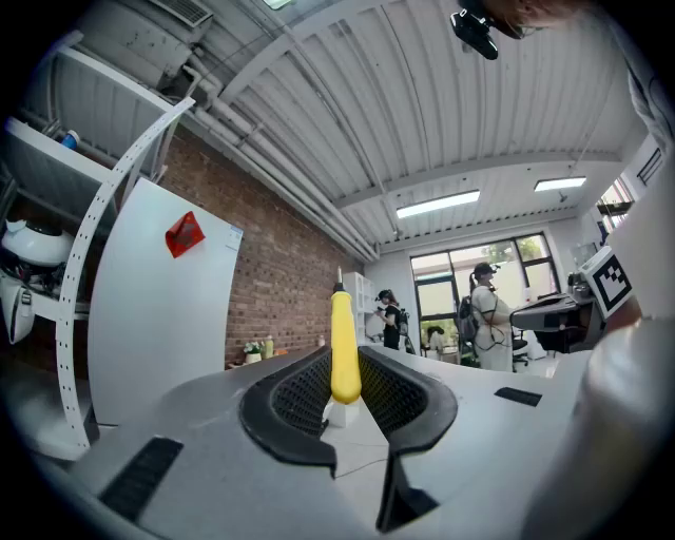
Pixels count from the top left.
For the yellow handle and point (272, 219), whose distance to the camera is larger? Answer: Point (272, 219).
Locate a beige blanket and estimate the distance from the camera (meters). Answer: Beige blanket not found.
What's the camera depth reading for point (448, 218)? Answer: Approximately 2.76 m.
